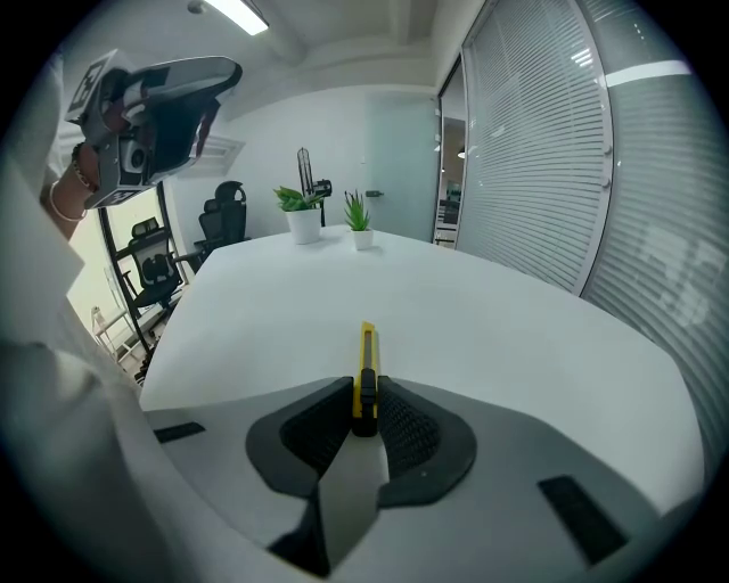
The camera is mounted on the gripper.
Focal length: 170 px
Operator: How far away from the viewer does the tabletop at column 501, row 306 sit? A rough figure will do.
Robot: about 20 cm
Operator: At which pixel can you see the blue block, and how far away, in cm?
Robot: blue block not visible
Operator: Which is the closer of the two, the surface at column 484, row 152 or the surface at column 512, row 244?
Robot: the surface at column 512, row 244
